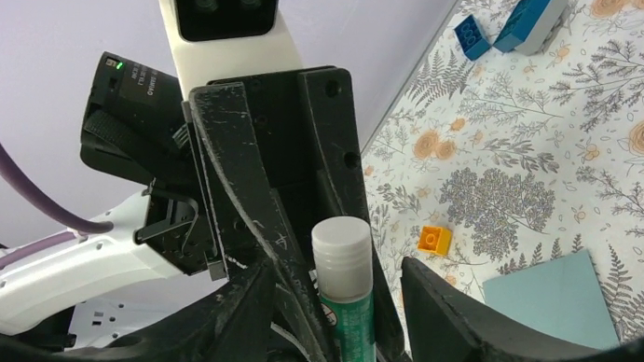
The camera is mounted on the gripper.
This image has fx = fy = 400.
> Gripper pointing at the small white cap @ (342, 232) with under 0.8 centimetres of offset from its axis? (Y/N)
N
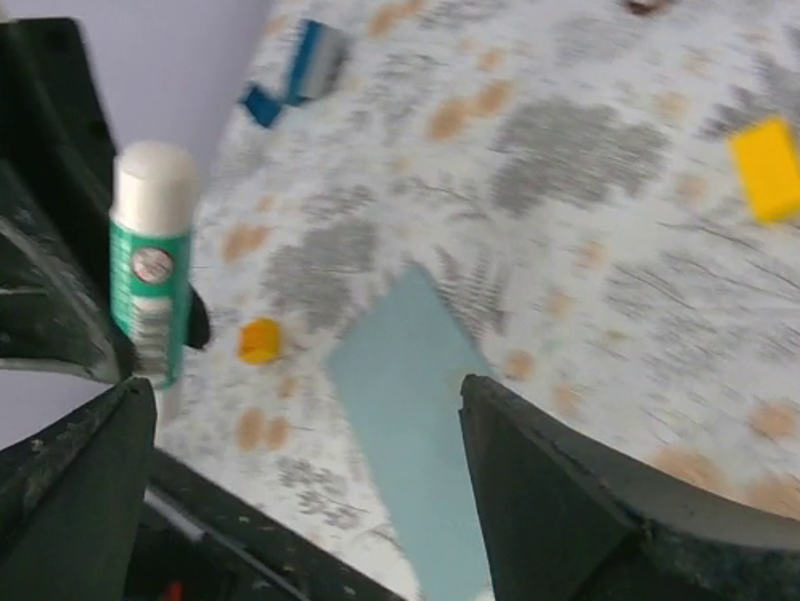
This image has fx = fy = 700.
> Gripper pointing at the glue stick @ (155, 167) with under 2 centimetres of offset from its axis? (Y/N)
N
